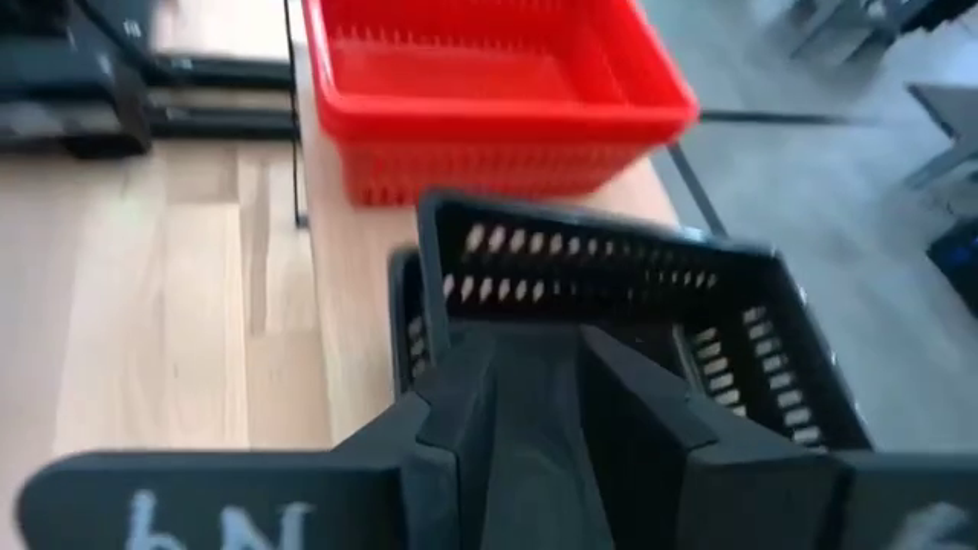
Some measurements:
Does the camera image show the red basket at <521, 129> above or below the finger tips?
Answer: Above
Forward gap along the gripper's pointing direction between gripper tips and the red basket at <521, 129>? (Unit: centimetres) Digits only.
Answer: 11.1
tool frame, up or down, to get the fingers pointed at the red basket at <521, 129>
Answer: up
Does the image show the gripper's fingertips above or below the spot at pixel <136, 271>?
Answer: Below
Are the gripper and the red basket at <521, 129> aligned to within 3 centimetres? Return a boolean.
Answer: False
